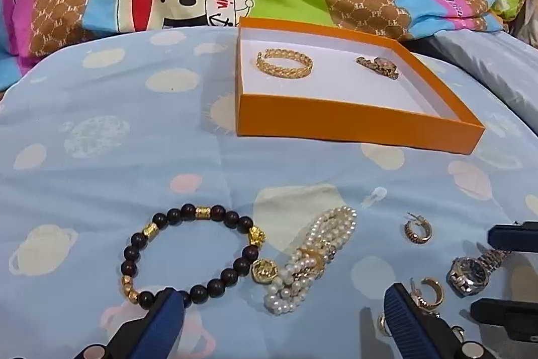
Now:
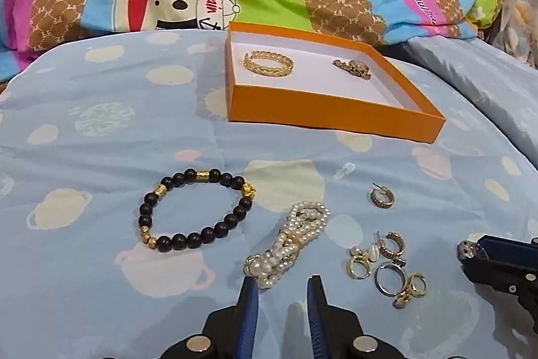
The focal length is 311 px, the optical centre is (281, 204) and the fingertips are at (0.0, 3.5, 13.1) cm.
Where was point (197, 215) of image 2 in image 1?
[195, 262]
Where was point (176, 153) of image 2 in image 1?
[173, 180]
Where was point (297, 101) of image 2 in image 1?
[316, 110]
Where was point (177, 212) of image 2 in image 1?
[171, 258]
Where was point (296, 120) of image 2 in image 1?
[315, 132]
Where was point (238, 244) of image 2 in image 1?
[240, 308]
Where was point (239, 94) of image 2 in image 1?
[247, 105]
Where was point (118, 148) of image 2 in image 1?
[108, 173]
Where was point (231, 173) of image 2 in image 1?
[237, 212]
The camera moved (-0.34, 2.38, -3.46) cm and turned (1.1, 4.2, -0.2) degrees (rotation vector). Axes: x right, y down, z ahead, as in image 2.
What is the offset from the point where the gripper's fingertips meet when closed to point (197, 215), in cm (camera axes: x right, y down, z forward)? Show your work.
Match in image 1: (195, 262)
Lens distortion: small
Corrected for the turn = (195, 262) rotated by (-1.1, -4.2, 0.2) degrees = (169, 269)
Disparity in y = 269 − 215 = 54 px
Pixels from centre = 269 − 204 = 65 px
Depth = (focal length × move down − pixels from centre × move ahead) ÷ disparity = (311 × 2.38 − 65 × (-3.46)) ÷ 54 = (740.18 − (-224.9)) ÷ 54 = 965.08 ÷ 54 = 17.9 cm
Right of the camera = (x − centre x) × depth ÷ focal length = (197 − 281) × 17.9 ÷ 311 = -4.8 cm
Down from the camera = (y − centre y) × depth ÷ focal length = (215 − 204) × 17.9 ÷ 311 = 0.6 cm
Offset = (right, down, depth) − fingertips = (-4.8, 0.6, 17.9) − (0.0, 3.5, 13.1) = (-4.8, -2.9, 4.8) cm
Would the fingertips close on that exact spot? no
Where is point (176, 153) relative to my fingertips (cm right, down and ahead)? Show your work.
Match in image 1: (173, 180)
Lens distortion: small
Corrected for the turn = (173, 180) rotated by (-1.1, -4.2, 0.2) degrees = (147, 185)
Disparity in y = 185 − 153 = 32 px
Pixels from centre = 185 − 204 = -19 px
Depth = (focal length × move down − pixels from centre × move ahead) ÷ disparity = (311 × 2.38 − (-19) × (-3.46)) ÷ 32 = (740.18 − 65.74) ÷ 32 = 674.44 ÷ 32 = 21.1 cm
Right of the camera ≈ -7.5 cm
Down from the camera ≈ -3.6 cm
Offset = (right, down, depth) − fingertips = (-7.5, -3.6, 21.1) − (0.0, 3.5, 13.1) = (-7.5, -7.1, 8.0) cm
Would the fingertips close on that exact spot? no
